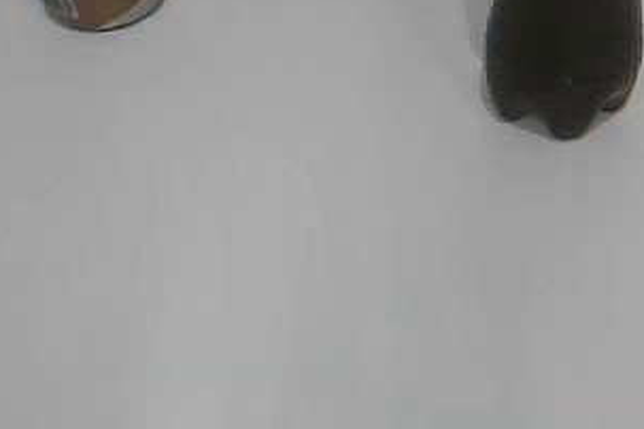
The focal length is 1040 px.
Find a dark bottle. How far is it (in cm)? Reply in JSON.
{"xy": [562, 41], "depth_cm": 36.1}
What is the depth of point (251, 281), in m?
0.361
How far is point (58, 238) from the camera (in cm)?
37.5
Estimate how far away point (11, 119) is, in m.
0.412
